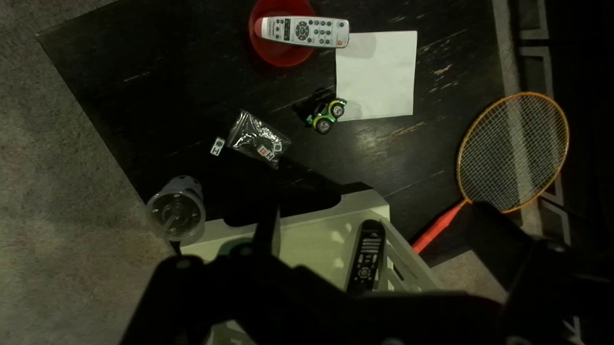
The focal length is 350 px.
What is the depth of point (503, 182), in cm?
86.8
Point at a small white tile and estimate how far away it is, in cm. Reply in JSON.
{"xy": [218, 146], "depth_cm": 68.7}
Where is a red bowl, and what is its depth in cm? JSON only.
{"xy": [281, 57], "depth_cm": 64.6}
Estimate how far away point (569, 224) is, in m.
1.219
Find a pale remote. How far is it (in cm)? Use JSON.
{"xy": [307, 32], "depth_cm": 59.9}
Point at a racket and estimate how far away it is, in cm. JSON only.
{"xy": [513, 153], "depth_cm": 84.4}
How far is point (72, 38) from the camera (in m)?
0.590
